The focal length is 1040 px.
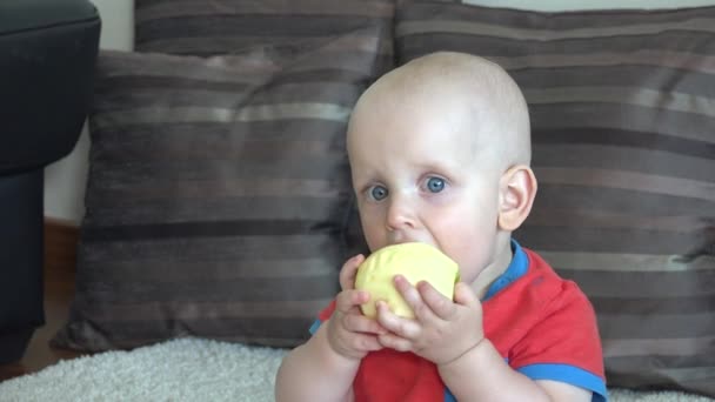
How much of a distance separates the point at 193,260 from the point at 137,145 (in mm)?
223

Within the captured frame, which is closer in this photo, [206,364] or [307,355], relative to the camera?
[307,355]

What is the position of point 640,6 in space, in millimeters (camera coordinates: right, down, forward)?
(484, -333, 1789)

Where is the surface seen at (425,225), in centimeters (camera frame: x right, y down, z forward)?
(6, 2, 94)

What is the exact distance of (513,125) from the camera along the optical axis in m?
0.98

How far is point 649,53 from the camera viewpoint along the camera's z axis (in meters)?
1.54

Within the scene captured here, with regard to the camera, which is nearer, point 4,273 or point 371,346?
point 371,346

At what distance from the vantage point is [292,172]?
1665 millimetres

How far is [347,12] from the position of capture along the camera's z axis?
185cm

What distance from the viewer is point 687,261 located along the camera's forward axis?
1473 mm

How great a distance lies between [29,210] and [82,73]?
24cm

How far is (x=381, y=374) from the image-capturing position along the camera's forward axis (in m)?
1.02

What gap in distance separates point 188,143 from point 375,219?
81cm

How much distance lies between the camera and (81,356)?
1720mm

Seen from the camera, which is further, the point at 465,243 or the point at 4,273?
the point at 4,273

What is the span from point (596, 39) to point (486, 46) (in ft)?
0.56

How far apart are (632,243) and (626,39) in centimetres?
32

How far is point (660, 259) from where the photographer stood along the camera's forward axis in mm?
1472

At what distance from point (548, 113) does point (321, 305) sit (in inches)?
18.0

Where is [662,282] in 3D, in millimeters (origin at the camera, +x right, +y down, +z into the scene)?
(429, 115, 1467)

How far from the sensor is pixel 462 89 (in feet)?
3.13
